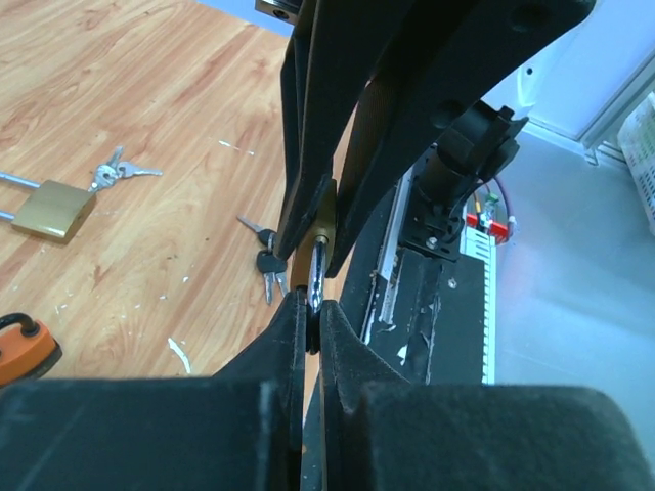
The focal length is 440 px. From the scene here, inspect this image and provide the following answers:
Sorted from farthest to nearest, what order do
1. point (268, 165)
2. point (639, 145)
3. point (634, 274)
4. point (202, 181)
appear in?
point (639, 145), point (634, 274), point (268, 165), point (202, 181)

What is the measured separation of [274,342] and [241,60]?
1.990ft

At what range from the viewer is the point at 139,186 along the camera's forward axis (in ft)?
1.435

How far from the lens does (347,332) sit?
0.356 ft

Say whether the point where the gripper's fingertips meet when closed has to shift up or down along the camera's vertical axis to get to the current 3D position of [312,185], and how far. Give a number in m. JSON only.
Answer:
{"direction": "up", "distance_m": 0.039}

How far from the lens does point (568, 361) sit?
0.454 meters

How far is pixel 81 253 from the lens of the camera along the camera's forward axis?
37.5 cm

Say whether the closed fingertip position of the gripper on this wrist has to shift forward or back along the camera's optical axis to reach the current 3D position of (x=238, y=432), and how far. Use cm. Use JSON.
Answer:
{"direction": "back", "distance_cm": 11.5}

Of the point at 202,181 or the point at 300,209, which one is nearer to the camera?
the point at 300,209

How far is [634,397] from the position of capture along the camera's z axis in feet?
1.476

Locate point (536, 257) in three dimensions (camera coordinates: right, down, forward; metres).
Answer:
(0.256, 0.014, 0.544)

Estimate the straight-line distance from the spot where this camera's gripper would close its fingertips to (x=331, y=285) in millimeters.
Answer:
281

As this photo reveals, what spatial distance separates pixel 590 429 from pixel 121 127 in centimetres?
53.0

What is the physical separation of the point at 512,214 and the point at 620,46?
0.332 m

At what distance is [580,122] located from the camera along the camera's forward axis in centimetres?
74.7

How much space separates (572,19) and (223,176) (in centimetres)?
42.0

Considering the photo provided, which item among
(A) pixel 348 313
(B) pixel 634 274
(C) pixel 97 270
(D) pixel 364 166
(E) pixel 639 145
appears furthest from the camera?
(E) pixel 639 145

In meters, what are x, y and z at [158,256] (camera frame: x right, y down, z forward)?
(-0.153, 0.010, 0.395)

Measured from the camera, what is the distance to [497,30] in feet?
0.322

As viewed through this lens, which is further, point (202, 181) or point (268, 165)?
point (268, 165)

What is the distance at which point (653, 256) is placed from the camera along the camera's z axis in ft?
2.022

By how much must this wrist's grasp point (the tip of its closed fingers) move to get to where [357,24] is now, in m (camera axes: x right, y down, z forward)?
(0.011, -0.071, -0.048)

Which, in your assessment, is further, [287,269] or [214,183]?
[214,183]

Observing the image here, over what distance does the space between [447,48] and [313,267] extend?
0.250ft

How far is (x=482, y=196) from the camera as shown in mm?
585

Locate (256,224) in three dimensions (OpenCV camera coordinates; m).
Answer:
(-0.073, -0.021, 0.449)

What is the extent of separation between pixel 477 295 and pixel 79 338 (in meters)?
0.377
